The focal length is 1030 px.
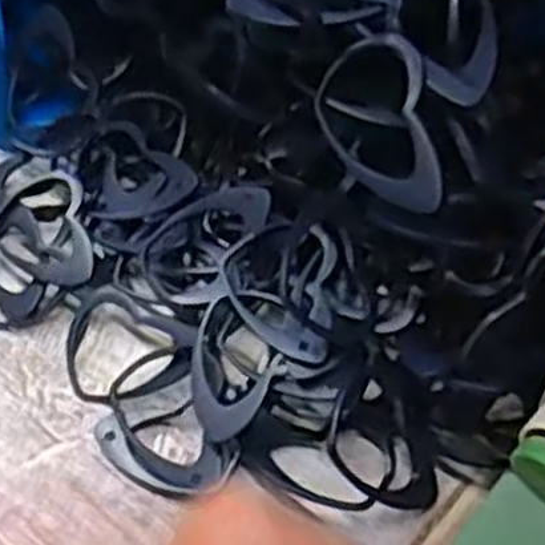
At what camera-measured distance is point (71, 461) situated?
50.3cm

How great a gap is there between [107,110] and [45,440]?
0.189 m

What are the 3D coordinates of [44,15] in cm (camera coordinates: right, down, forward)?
(-13.1, -14.8, 58.3)

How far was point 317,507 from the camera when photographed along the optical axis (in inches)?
19.35

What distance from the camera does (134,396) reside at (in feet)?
1.700

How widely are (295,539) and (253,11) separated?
0.705 feet

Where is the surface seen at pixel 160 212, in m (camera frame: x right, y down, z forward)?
(-0.059, -0.032, 0.541)

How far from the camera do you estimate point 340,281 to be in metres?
0.508

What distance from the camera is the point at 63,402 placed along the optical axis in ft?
1.711

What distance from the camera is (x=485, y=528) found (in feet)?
1.447

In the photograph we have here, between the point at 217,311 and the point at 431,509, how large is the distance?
0.448 feet

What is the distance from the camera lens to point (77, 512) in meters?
0.487

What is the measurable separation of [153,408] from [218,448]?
45mm

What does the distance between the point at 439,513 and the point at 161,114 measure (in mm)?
265

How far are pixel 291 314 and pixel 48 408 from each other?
13.4cm

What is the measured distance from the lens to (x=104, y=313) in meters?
0.551

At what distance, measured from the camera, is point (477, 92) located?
1.378 ft

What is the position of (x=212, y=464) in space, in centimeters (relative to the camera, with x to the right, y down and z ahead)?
(-2.9, 9.1, 49.3)
